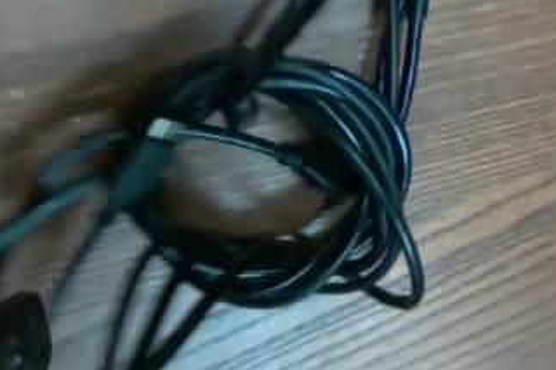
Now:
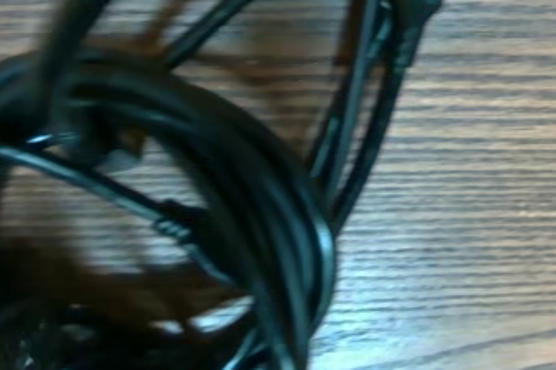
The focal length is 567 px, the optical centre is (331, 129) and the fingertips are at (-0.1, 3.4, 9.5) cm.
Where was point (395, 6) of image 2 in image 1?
out of view
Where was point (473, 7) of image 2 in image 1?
out of view
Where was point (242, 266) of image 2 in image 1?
[360, 173]
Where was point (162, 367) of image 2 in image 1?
[300, 259]
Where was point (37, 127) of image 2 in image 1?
[190, 112]
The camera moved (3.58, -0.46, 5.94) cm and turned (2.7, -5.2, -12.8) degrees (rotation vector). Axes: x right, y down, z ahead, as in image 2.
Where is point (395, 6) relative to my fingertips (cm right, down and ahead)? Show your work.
Same point in image 1: out of view, so can't triangulate
Estimated depth ≈ 12.8 cm
Right of the camera = (x - centre x) · depth / focal length = (395 - 331) · 12.8 / 567 = 1.4 cm
Down from the camera = (y - centre y) · depth / focal length = (6 - 129) · 12.8 / 567 = -2.8 cm
From the fingertips = (right, down, depth) - fingertips = (1.4, -2.8, 12.8) - (-0.1, 3.4, 9.5) = (1.5, -6.2, 3.3) cm
Between the fingers? no
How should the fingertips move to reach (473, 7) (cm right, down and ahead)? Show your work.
Same point in image 1: out of view, so can't triangulate
Estimated depth ≈ 13.6 cm
Right of the camera = (x - centre x) · depth / focal length = (473 - 331) · 13.6 / 567 = 3.4 cm
Down from the camera = (y - centre y) · depth / focal length = (7 - 129) · 13.6 / 567 = -2.9 cm
From the fingertips = (right, down, depth) - fingertips = (3.4, -2.9, 13.6) - (-0.1, 3.4, 9.5) = (3.5, -6.3, 4.1) cm
Between the fingers? no
